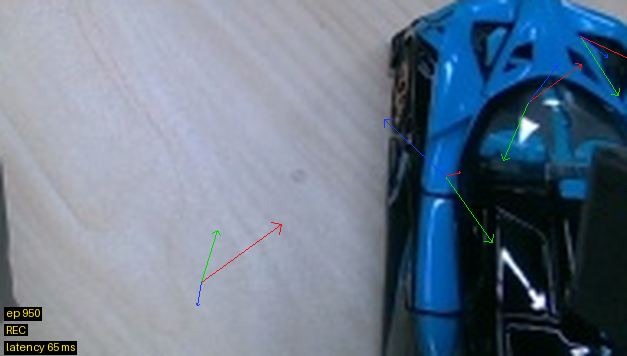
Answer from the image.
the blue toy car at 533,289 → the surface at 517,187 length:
21 millimeters.
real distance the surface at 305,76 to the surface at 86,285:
77 millimeters.
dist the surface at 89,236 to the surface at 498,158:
95 millimeters.
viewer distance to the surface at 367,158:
181 millimeters.
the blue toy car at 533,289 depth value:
141 millimeters.
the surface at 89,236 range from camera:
166 millimeters.
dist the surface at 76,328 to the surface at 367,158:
81 millimeters.
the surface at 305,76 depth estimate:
188 millimeters.
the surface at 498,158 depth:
156 millimeters.
